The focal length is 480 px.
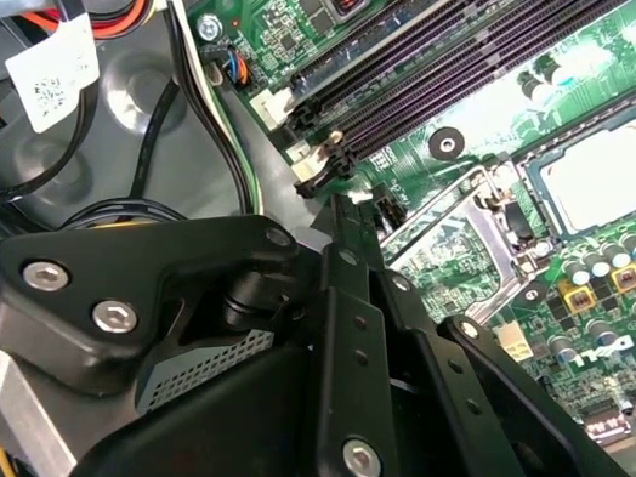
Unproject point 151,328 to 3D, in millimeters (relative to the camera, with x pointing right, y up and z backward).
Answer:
(-26, -14, -73)

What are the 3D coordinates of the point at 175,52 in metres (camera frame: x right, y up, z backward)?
(-0.043, 0.056, -0.145)

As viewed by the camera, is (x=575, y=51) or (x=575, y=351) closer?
(x=575, y=51)

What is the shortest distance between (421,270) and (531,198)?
0.048 metres

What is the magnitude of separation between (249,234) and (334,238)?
0.105 ft

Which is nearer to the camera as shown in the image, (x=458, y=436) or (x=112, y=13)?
(x=458, y=436)

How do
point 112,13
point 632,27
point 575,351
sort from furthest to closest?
point 575,351, point 632,27, point 112,13

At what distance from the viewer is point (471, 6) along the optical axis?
0.138 meters

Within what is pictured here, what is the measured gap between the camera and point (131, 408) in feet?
0.234

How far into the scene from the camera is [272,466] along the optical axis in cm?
6.3

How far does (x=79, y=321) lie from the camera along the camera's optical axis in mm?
67

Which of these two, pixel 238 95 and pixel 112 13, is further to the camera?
pixel 238 95

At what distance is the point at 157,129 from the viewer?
17.4 cm

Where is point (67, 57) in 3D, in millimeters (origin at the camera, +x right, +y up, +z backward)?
(-45, 33, -87)

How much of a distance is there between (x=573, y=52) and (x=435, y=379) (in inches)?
4.60

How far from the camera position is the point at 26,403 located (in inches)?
2.62

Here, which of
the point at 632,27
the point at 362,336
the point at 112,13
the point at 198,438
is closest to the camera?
the point at 198,438

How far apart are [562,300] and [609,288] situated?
18 mm

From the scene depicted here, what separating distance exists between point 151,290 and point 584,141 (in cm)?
14.3

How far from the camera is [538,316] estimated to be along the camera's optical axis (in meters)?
0.200

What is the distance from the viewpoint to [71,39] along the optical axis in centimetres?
8.7

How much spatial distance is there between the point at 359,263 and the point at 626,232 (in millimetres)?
118

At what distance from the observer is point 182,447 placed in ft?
0.195
